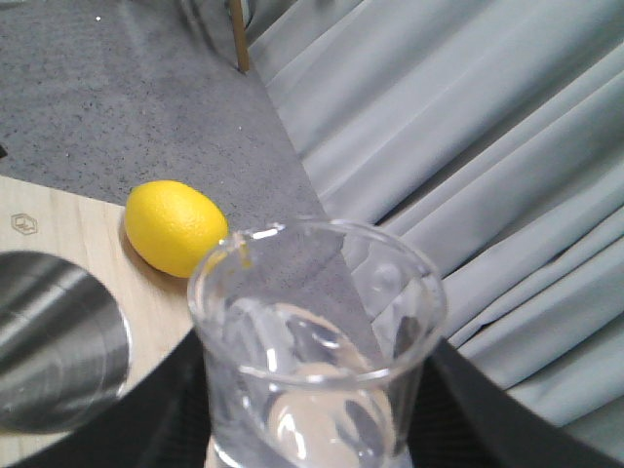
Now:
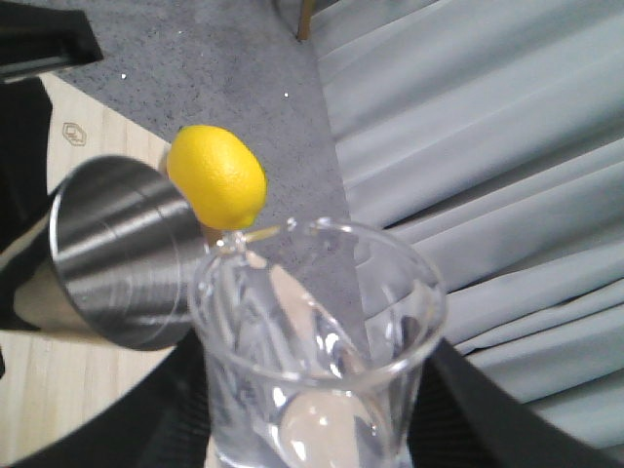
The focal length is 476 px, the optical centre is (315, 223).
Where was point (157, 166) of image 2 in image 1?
[116, 232]
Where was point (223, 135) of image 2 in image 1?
[173, 186]
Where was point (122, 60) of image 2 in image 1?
[62, 140]
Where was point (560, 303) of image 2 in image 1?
[550, 260]
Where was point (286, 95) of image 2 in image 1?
[240, 128]
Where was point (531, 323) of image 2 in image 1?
[529, 286]
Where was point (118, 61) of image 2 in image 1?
[59, 142]
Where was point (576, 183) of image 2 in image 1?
[535, 140]
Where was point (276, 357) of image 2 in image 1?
hidden
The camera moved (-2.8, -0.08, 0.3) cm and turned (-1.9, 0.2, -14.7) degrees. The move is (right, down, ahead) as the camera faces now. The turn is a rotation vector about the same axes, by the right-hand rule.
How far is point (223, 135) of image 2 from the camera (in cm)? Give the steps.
Same point in image 1: (173, 186)
Lens distortion: small
Corrected for the turn = (173, 186) rotated by (1.9, -0.2, 14.7) degrees = (187, 135)
Shift in x = 187 − 223 = -36 px
Pixels from centre = 187 − 315 = -128 px
Depth = (focal length × move right − pixels from centre × move ahead) ÷ shift = (476 × (-2.8) − (-128) × 0.3) ÷ (-36) = (-1332.8 − (-38.4)) ÷ (-36) = -1294.4 ÷ (-36) = 36.0 cm
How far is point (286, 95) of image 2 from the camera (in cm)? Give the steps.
Same point in image 1: (240, 128)
Lens distortion: small
Corrected for the turn = (240, 128) rotated by (1.9, -0.2, 14.7) degrees = (267, 95)
Shift in x = 267 − 286 = -19 px
Pixels from centre = 267 − 315 = -48 px
Depth = (focal length × move right − pixels from centre × move ahead) ÷ shift = (476 × (-2.8) − (-48) × 0.3) ÷ (-19) = (-1332.8 − (-14.4)) ÷ (-19) = -1318.4 ÷ (-19) = 69.4 cm
